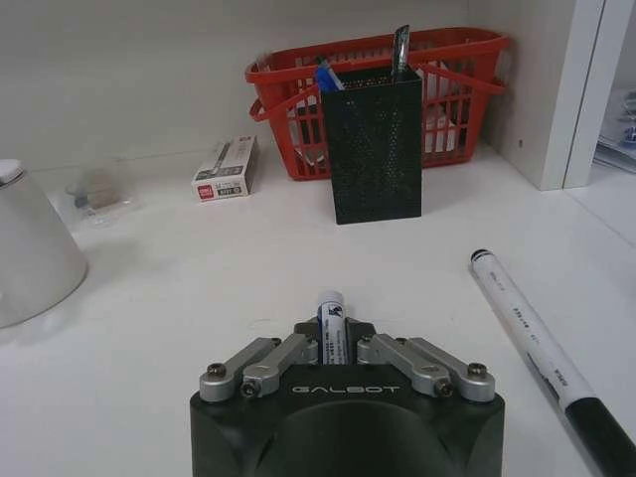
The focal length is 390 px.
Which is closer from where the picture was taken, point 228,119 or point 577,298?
point 577,298

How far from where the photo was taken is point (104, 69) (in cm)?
51.1

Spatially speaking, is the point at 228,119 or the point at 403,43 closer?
the point at 403,43

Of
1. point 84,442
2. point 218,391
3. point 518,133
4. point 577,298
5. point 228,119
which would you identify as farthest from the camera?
point 228,119

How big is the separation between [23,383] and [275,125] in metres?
0.282

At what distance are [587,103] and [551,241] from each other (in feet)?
0.380

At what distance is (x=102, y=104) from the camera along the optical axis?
0.536m

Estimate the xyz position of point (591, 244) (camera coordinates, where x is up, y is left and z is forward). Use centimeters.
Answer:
(-0.2, -18.8, 26.1)

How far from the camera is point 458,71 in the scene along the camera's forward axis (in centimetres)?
34.6

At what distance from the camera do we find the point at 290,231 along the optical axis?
1.087 ft

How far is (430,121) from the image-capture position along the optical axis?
1.231 feet

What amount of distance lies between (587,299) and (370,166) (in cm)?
16.5

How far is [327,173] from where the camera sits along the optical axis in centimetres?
40.5

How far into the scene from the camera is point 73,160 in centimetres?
58.0

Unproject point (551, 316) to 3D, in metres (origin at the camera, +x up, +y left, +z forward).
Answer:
(-0.041, -0.131, 0.212)

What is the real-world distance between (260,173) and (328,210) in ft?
0.440

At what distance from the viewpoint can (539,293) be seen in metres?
0.228
